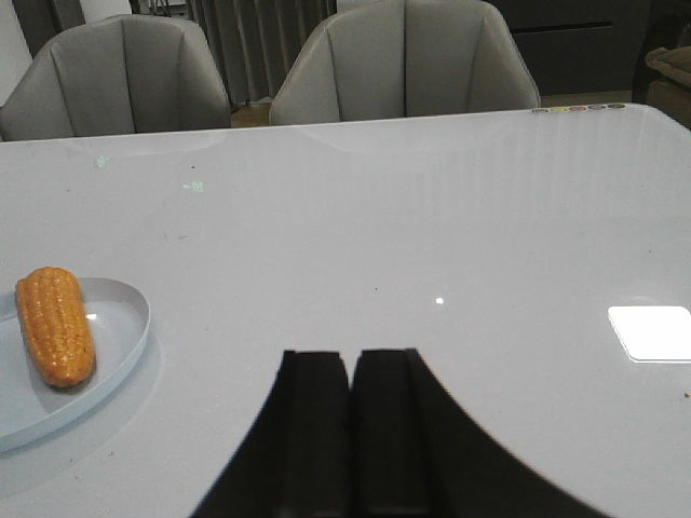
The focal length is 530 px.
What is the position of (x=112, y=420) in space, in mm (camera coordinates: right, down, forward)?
(-148, 112, 346)

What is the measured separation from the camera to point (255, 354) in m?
0.389

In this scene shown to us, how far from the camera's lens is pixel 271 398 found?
0.311 ft

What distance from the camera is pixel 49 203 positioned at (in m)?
0.685

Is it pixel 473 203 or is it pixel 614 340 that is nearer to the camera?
pixel 614 340

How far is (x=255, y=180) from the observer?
2.271 ft

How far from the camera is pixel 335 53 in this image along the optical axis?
1.014 metres

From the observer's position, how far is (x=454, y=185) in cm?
62.2

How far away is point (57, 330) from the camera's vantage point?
0.387 m

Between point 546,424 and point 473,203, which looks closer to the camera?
point 546,424

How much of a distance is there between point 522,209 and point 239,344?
0.324 m

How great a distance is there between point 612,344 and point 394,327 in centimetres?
14.9

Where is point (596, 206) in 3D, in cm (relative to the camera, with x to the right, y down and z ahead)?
(25.9, -4.1, 54.4)

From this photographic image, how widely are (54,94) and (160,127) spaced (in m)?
0.226

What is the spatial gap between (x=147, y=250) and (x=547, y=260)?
15.24 inches

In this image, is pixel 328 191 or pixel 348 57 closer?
pixel 328 191

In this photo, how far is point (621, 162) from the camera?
0.636m
